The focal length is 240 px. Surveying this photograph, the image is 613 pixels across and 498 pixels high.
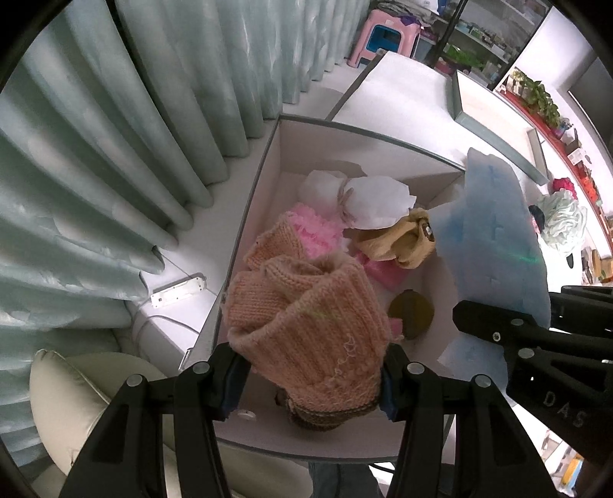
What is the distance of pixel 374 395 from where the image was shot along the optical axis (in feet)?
0.26

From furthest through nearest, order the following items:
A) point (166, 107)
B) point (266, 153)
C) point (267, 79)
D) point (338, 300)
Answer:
point (267, 79), point (166, 107), point (266, 153), point (338, 300)

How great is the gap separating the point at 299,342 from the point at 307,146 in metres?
0.21

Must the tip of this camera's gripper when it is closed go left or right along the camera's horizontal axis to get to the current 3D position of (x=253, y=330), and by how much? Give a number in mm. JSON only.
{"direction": "left", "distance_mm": 21}

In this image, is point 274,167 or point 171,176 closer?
point 274,167

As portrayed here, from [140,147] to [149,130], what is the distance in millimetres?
63

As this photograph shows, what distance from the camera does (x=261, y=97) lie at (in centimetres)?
76.8

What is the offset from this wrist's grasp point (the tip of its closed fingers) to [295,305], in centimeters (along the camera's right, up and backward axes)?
(-0.4, 1.9, 4.9)

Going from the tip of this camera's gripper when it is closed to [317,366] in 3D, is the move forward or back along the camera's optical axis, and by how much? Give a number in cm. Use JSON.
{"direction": "back", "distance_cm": 4.9}

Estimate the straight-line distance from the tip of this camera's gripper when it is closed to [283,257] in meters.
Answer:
0.05

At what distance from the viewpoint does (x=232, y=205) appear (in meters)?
0.86

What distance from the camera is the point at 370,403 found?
0.263 feet

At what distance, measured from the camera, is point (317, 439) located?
0.529 feet

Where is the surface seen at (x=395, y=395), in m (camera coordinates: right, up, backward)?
(0.031, -0.047, -0.070)

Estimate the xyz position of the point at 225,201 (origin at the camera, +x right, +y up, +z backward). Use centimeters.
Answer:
(-31.9, 23.2, -86.0)

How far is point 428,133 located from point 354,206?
0.885ft

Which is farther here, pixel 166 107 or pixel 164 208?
pixel 164 208

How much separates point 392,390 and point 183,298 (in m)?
0.84

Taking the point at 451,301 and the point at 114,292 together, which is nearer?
the point at 451,301

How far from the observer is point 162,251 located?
799 mm

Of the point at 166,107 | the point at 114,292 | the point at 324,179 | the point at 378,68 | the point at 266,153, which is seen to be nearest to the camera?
the point at 266,153

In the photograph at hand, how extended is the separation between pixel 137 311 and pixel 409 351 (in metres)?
0.93

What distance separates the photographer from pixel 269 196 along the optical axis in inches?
9.69

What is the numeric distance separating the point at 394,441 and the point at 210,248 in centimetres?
81.7

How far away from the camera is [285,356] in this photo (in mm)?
81

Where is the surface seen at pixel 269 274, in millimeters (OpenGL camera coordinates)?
(-15, -5, -91)

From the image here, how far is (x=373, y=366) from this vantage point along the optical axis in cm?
8.2
